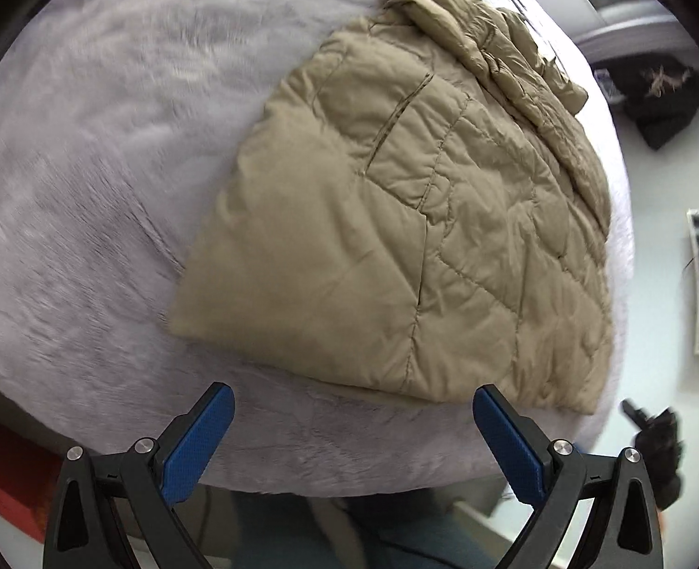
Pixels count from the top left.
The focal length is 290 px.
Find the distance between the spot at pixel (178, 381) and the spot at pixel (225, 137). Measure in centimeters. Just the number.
13.0
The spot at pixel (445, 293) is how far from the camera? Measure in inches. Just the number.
5.9
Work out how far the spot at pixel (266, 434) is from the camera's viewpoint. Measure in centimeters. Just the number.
12.7
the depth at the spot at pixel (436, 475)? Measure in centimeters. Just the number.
17.1
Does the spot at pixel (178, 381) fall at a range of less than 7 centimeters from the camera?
Nope.
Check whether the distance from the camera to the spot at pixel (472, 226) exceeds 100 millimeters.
Yep.
